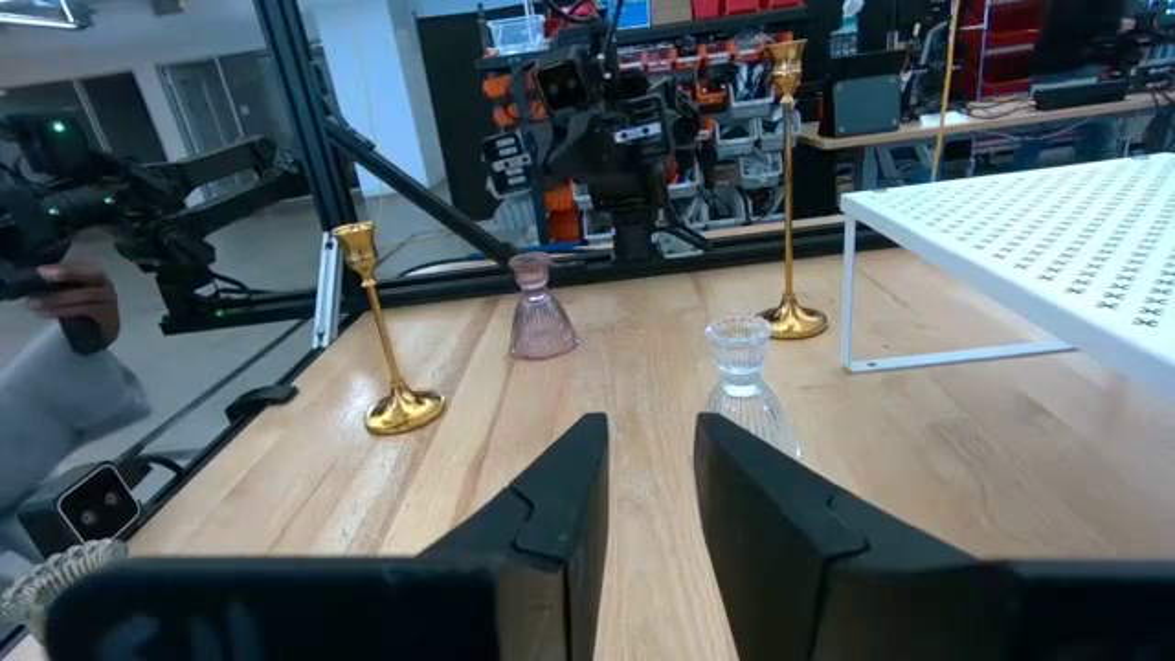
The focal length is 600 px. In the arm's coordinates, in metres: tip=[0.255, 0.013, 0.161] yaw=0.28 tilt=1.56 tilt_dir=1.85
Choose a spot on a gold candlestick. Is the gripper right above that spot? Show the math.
Gold candlestick: pixel (406, 410)
Spot straight below the gripper: below the image
Error right in the image ~ -0.184 m
Error up in the image ~ 0.331 m
Image right, in the arm's axes = (cos(yaw), sin(yaw)) = (cos(0.28), sin(0.28)) = (0.961, 0.276)
Image up, in the arm's axes = (-sin(yaw), cos(yaw)) = (-0.276, 0.961)
Move = error right * image right + error up * image up = -0.184 * (0.961, 0.276) + 0.331 * (-0.276, 0.961) = (-0.268, 0.267) m
New position = tip + move = (0.255, 0.013) + (-0.268, 0.267) = (-0.013, 0.280) m
Length of the move = sqrt((-0.268)**2 + 0.267**2) = 0.378 m
Lined up (within 0.02 m)? 0.378 >= 0.02, so no
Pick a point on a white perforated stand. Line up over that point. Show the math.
White perforated stand: pixel (1054, 237)
Spot straight below the gripper: below the image
Error right in the image ~ 0.210 m
Error up in the image ~ 0.186 m
Image right, in the arm's axes = (cos(yaw), sin(yaw)) = (cos(0.28), sin(0.28)) = (0.961, 0.276)
Image up, in the arm's axes = (-sin(yaw), cos(yaw)) = (-0.276, 0.961)
Move = error right * image right + error up * image up = 0.210 * (0.961, 0.276) + 0.186 * (-0.276, 0.961) = (0.150, 0.237) m
New position = tip + move = (0.255, 0.013) + (0.150, 0.237) = (0.405, 0.250) m
Length of the move = sqrt(0.150**2 + 0.237**2) = 0.280 m
Lined up before the move (within 0.02 m)? 0.280 >= 0.02, so no
